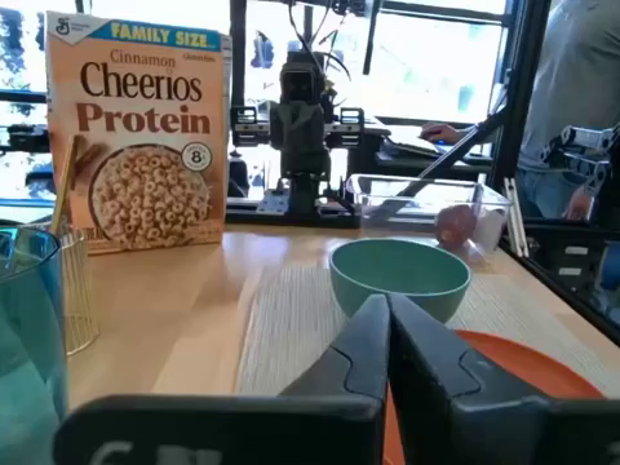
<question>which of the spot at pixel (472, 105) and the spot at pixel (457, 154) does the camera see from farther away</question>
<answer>the spot at pixel (472, 105)</answer>
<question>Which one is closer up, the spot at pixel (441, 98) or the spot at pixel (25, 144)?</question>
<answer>the spot at pixel (25, 144)</answer>
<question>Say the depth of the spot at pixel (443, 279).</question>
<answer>0.43 m</answer>
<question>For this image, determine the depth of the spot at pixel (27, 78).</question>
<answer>3.15 m</answer>
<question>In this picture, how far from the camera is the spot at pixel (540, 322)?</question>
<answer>0.47 m</answer>
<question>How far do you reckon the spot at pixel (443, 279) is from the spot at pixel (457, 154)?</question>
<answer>0.38 m</answer>
